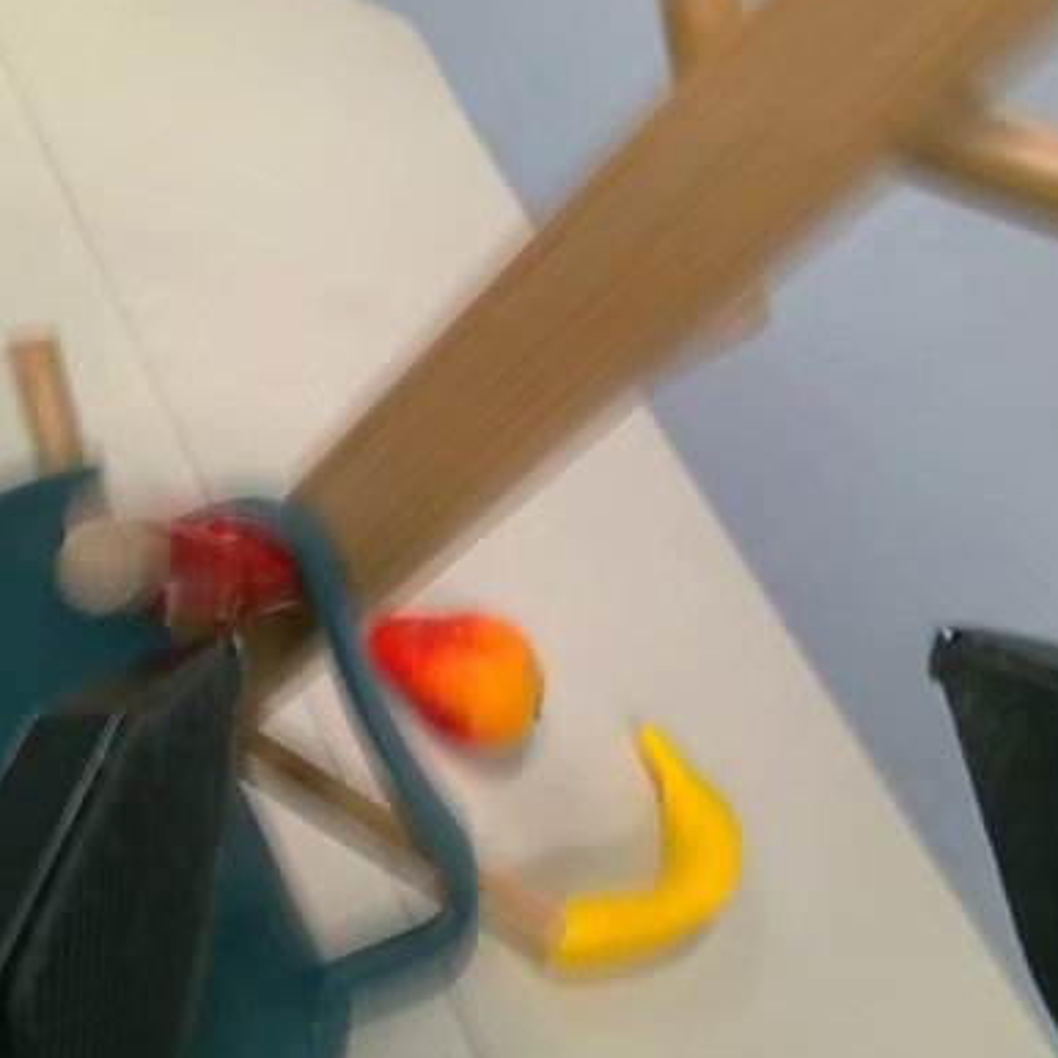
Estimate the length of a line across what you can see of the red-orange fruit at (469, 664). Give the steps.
True size ~ 5.1 cm
Edge pixels: (415, 714), (512, 625)
Size in the image = sqrt((512 - 415)**2 + (714 - 625)**2) = 132 px
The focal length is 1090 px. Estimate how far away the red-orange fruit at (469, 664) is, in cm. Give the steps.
Distance from the camera = focal length * true size / size in the image = 1090 * 5.1 / 132 = 42.1 cm
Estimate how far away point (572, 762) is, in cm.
44.2
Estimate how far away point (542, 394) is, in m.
0.140
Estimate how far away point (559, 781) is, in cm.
43.0
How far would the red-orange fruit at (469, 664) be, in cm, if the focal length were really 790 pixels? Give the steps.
Distance from the camera = focal length * true size / size in the image = 790 * 5.1 / 132 = 30.5 cm
